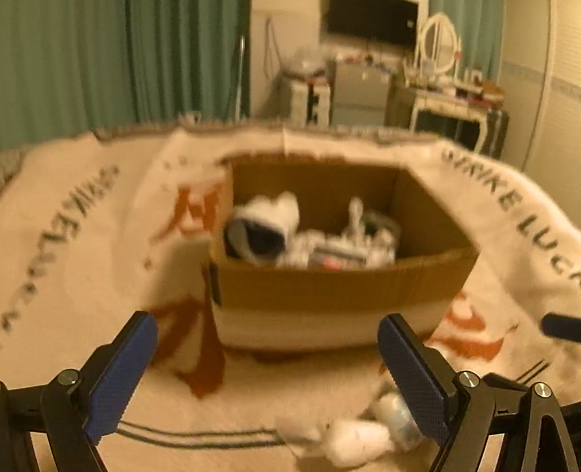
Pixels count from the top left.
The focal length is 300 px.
**Question:** Find the distance between the wall TV @ column 372, row 13 and the open cardboard box @ column 340, row 292.
**Answer:** The distance separating the wall TV @ column 372, row 13 and the open cardboard box @ column 340, row 292 is roughly 230.7 cm.

**Question:** What's the z-distance of the blanket @ column 40, row 277 from the camera?
**Answer:** Looking through the camera, the blanket @ column 40, row 277 is about 24.3 cm away.

**Question:** Which one's nearer, the open cardboard box @ column 340, row 292 or the rolled white sock @ column 268, row 224?
**Answer:** Between the rolled white sock @ column 268, row 224 and the open cardboard box @ column 340, row 292, the nearer to the camera turns out to be the open cardboard box.

**Question:** What's the camera-distance offset of the wall TV @ column 372, row 13 beyond the spot at pixel column 498, row 344?
**Answer:** Relative to the camera, the wall TV @ column 372, row 13 is deeper than the spot at pixel column 498, row 344 by 142.5 cm.

**Question:** What distance separates the spot at pixel column 179, row 95 from the camera?
**Answer:** The distance between the lens and the spot at pixel column 179, row 95 is 197.5 cm.

**Question:** Is the spot at pixel column 268, row 31 farther from the camera than the spot at pixel column 82, row 383? Yes or no?
**Answer:** yes

**Question:** For this image, determine the depth of the spot at pixel column 383, row 471.
**Answer:** As far as I can tell, the spot at pixel column 383, row 471 is 16.8 cm from the camera.

**Question:** Between the spot at pixel column 178, row 364 and the spot at pixel column 147, row 237, which is further from where the shot was taken?
**Answer:** Given the spot at pixel column 147, row 237 and the spot at pixel column 178, row 364, the farther one from the lens is the spot at pixel column 147, row 237.

